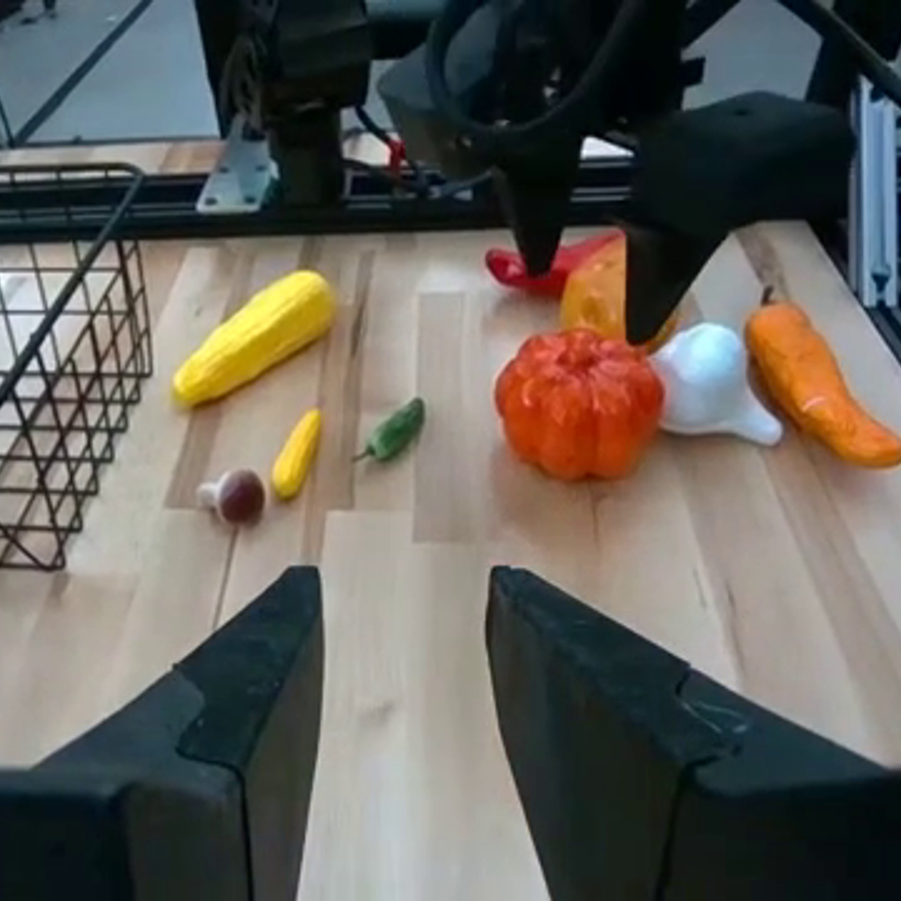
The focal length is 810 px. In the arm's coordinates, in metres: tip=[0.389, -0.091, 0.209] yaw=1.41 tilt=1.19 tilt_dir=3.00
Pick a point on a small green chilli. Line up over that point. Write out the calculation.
Small green chilli: at (394, 434)
Where the gripper would land: below the image
Gap right in the image ≈ 0.011 m
Gap up in the image ≈ 0.263 m
Image right, in the arm's axes = (cos(yaw), sin(yaw)) = (cos(1.41), sin(1.41)) = (0.160, 0.987)
Image up, in the arm's axes = (-sin(yaw), cos(yaw)) = (-0.987, 0.160)
Move = gap right × image right + gap up × image up = 0.011 × (0.160, 0.987) + 0.263 × (-0.987, 0.160) = (-0.258, 0.053) m
New position = tip + move = (0.389, -0.091) + (-0.258, 0.053) = (0.131, -0.038) m
Length of the move = √((-0.258)² + 0.053²) = 0.263 m
Lined up to begin with (within 0.02 m)? 0.263 ≥ 0.02, so no
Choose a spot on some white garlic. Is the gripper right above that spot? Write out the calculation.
White garlic: at (714, 386)
Where the gripper would land: below the image
Gap right in the image ≈ 0.170 m
Gap up in the image ≈ 0.256 m
Image right, in the arm's axes = (cos(yaw), sin(yaw)) = (cos(1.41), sin(1.41)) = (0.160, 0.987)
Image up, in the arm's axes = (-sin(yaw), cos(yaw)) = (-0.987, 0.160)
Move = gap right × image right + gap up × image up = 0.170 × (0.160, 0.987) + 0.256 × (-0.987, 0.160) = (-0.225, 0.209) m
New position = tip + move = (0.389, -0.091) + (-0.225, 0.209) = (0.164, 0.118) m
Length of the move = √((-0.225)² + 0.209²) = 0.307 m
Lined up (within 0.02 m)? 0.307 ≥ 0.02, so no
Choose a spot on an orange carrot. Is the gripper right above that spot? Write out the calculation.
Orange carrot: at (824, 386)
Where the gripper would land: below the image
Gap right in the image ≈ 0.228 m
Gap up in the image ≈ 0.258 m
Image right, in the arm's axes = (cos(yaw), sin(yaw)) = (cos(1.41), sin(1.41)) = (0.160, 0.987)
Image up, in the arm's axes = (-sin(yaw), cos(yaw)) = (-0.987, 0.160)
Move = gap right × image right + gap up × image up = 0.228 × (0.160, 0.987) + 0.258 × (-0.987, 0.160) = (-0.218, 0.266) m
New position = tip + move = (0.389, -0.091) + (-0.218, 0.266) = (0.171, 0.175) m
Length of the move = √((-0.218)² + 0.266²) = 0.344 m
Lined up (within 0.02 m)? 0.344 ≥ 0.02, so no
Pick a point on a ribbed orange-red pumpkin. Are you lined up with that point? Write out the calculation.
Ribbed orange-red pumpkin: at (581, 404)
Where the gripper would land: below the image
Gap right in the image ≈ 0.098 m
Gap up in the image ≈ 0.233 m
Image right, in the arm's axes = (cos(yaw), sin(yaw)) = (cos(1.41), sin(1.41)) = (0.160, 0.987)
Image up, in the arm's axes = (-sin(yaw), cos(yaw)) = (-0.987, 0.160)
Move = gap right × image right + gap up × image up = 0.098 × (0.160, 0.987) + 0.233 × (-0.987, 0.160) = (-0.214, 0.134) m
New position = tip + move = (0.389, -0.091) + (-0.214, 0.134) = (0.175, 0.043) m
Length of the move = √((-0.214)² + 0.134²) = 0.252 m
Lined up (within 0.02 m)? 0.252 ≥ 0.02, so no
